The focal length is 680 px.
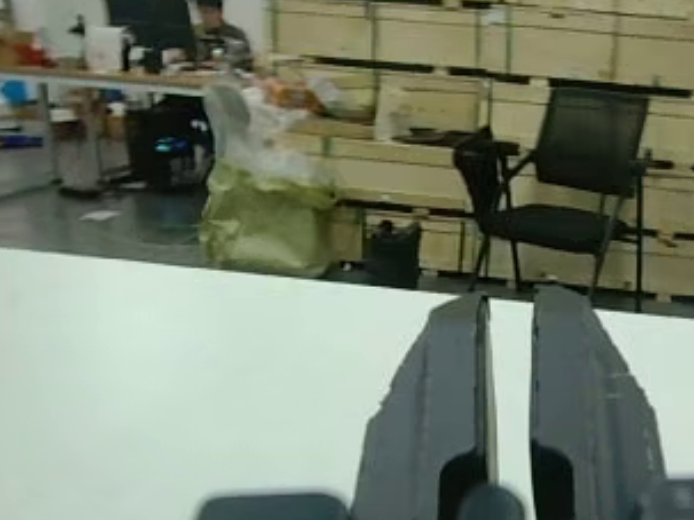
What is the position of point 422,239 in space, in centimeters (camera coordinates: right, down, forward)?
(30.2, -8.6, 279.2)

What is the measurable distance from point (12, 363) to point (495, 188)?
2107 mm

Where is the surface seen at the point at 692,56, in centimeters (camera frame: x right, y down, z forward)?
(124.3, -75.7, 235.4)

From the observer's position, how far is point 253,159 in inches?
103.53

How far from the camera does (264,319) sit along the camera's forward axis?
1.815 feet

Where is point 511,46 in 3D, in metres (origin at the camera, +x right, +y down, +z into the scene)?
(0.626, -0.817, 2.625)

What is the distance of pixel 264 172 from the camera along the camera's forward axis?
8.536ft

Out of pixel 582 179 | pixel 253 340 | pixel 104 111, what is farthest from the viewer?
pixel 104 111

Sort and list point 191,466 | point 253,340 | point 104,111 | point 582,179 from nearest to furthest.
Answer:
point 191,466 → point 253,340 → point 582,179 → point 104,111

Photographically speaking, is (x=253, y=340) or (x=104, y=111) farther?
(x=104, y=111)

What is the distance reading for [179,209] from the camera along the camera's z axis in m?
3.681

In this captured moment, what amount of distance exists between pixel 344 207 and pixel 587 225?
1.041 meters

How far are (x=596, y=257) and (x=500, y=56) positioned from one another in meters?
0.966

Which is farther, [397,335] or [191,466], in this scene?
[397,335]

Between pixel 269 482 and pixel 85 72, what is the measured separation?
11.484ft

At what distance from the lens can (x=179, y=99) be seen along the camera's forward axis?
13.681 feet

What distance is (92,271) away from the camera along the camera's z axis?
665mm

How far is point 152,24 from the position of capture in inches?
150.49

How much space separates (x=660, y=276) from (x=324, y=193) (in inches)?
52.93

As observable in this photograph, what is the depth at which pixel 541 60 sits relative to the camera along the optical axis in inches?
101.74

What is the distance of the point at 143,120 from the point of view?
4.236m

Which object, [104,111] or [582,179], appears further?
[104,111]

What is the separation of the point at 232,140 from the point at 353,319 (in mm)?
2213
